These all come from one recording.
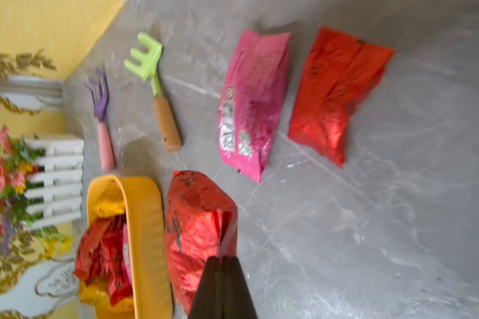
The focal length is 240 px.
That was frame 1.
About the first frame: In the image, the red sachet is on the right.
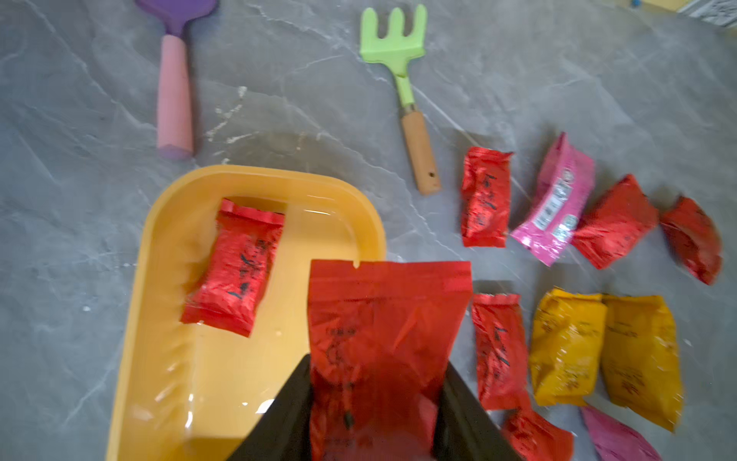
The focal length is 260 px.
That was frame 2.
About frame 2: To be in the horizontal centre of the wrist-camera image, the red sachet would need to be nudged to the right.
